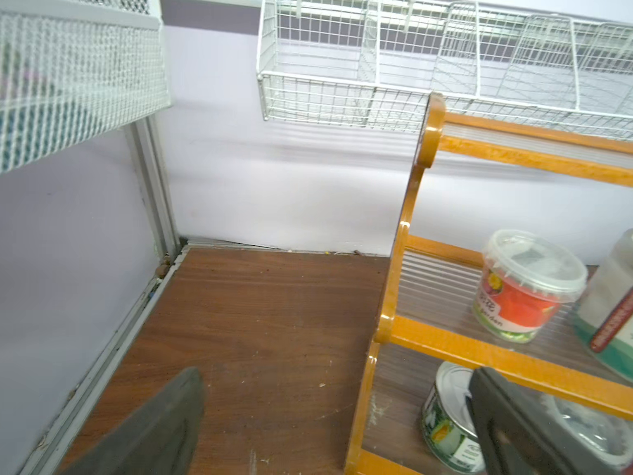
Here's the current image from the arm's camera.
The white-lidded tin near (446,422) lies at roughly 26 cm from the camera.
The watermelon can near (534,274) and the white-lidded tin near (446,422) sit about 15 cm from each other.
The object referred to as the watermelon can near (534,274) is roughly 8 cm long.
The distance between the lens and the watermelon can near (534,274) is 20 cm.
